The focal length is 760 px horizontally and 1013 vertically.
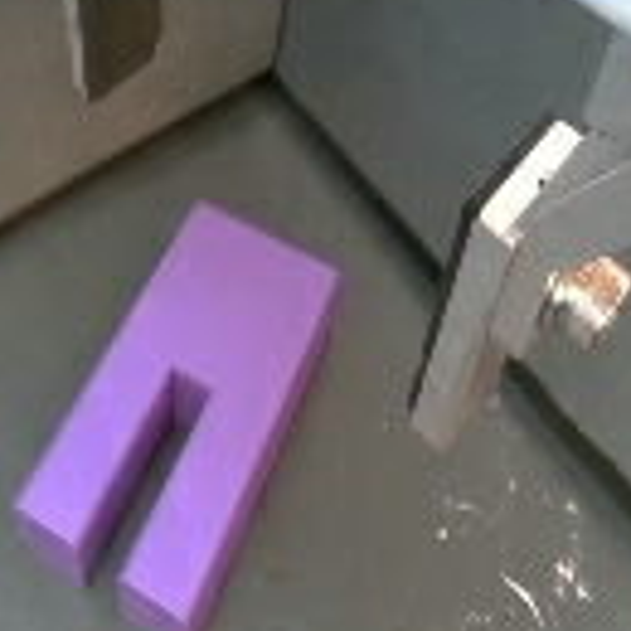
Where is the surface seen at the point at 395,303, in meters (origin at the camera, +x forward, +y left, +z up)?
(0.268, -0.027, 0.003)

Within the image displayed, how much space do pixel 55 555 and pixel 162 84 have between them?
14.6 cm

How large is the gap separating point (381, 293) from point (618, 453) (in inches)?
3.28

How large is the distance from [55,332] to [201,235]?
0.177 ft

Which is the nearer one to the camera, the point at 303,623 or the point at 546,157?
the point at 546,157

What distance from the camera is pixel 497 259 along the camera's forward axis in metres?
0.113

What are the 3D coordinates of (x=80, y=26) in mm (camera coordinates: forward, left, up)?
(159, 50, 46)

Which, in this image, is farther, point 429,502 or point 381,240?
point 381,240

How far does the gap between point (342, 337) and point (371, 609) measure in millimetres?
73

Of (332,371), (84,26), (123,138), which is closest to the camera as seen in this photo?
(84,26)

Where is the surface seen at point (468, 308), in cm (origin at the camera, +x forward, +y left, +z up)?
(12.1, -2.3, 0.1)

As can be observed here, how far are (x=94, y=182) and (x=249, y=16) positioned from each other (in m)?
0.079

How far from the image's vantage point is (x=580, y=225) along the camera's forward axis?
105 millimetres

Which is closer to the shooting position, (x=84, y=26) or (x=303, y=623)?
(x=84, y=26)

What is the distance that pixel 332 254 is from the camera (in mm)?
276

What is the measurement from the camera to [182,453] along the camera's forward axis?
20.5cm

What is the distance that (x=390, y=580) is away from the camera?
8.52 inches

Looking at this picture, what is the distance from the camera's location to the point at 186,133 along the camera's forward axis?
29.9 centimetres

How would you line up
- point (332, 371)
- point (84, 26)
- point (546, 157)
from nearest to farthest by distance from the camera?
1. point (546, 157)
2. point (84, 26)
3. point (332, 371)

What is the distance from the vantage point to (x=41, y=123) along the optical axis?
260mm

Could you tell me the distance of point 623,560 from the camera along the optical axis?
230 mm

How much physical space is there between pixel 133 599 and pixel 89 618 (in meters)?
0.021

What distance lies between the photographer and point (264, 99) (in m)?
0.314
